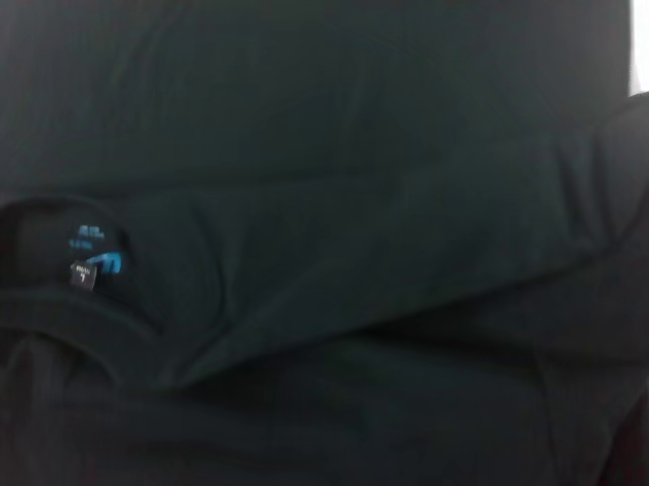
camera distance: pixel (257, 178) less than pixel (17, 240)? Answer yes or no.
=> Yes
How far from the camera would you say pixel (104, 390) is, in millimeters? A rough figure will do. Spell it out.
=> Two hundred ninety-seven millimetres
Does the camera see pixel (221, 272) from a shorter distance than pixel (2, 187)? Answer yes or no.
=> Yes
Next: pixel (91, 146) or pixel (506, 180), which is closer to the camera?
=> Pixel (506, 180)
